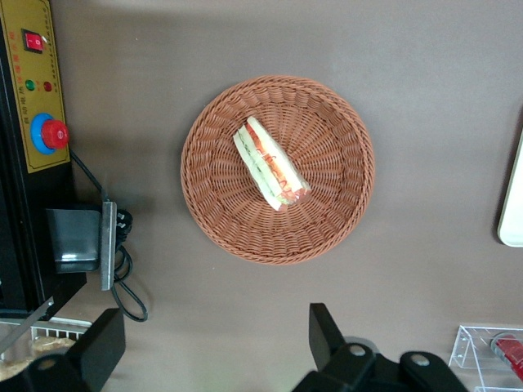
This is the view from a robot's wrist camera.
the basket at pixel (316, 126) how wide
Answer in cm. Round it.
29
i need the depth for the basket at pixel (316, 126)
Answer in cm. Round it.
50
